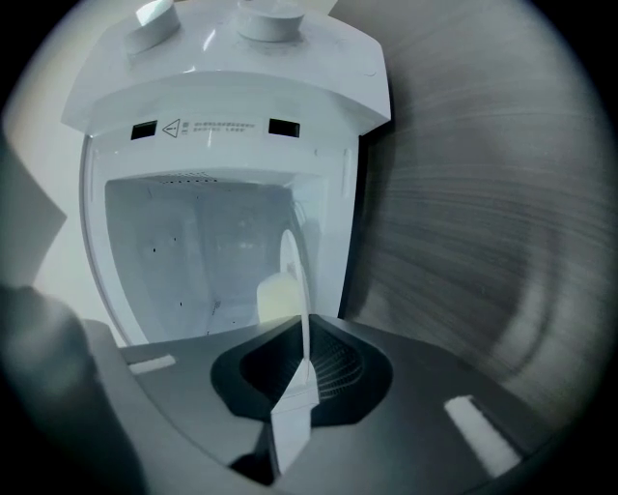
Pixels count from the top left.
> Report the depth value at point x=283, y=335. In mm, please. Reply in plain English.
Roughly 80 mm from the viewpoint.
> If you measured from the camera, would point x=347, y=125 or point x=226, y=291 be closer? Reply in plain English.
It looks like point x=347, y=125 is nearer.
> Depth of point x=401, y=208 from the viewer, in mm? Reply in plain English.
Estimated at 97 mm.
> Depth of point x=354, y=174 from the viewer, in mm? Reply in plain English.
Close to 114 mm.
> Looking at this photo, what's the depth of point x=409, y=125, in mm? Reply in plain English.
The camera is 78 mm from point x=409, y=125.
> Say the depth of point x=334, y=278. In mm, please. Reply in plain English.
Close to 142 mm.
